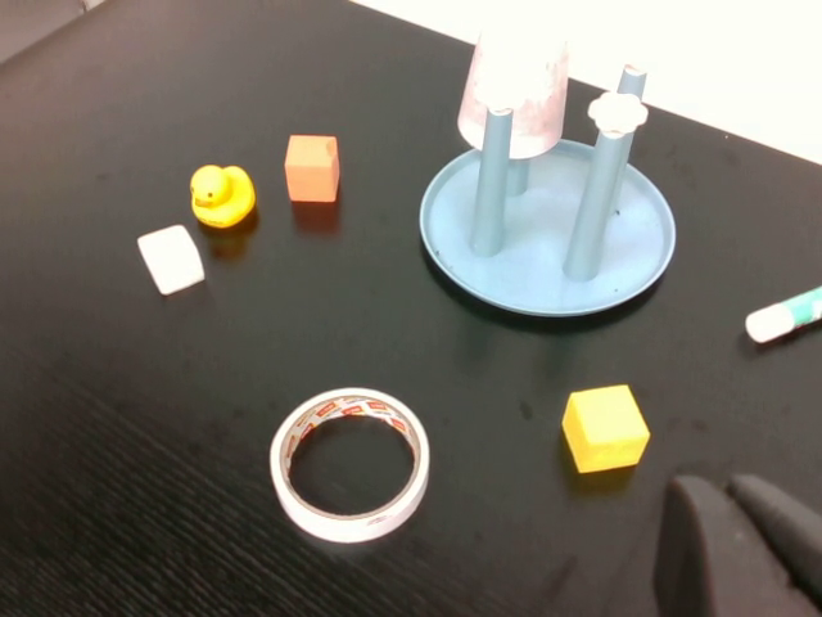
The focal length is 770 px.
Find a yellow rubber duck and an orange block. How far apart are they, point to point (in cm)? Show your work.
Yellow rubber duck: pixel (224, 198), depth ≈ 60.1 cm
Orange block: pixel (312, 160), depth ≈ 62.0 cm
Gap across the image ≈ 7.4 cm
Depth gap = 62.0 − 60.1 = 1.9 cm
Total distance = √(gap across the image² + depth gap²) = √(7.4² + 1.9²) = 7.6 cm
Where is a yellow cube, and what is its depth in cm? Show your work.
Pixel: (606, 431)
Edges: (599, 388), (612, 468)
Span in pixels = √((612 − 599)² + (468 − 388)²) = 81 px
Real span ≈ 4.7 cm
Distance from the camera = focal length × real span ÷ span in pixels = 770 × 4.7 ÷ 81 = 44.7 cm
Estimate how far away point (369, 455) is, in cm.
46.6
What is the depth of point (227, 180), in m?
0.602
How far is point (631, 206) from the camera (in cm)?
59.5
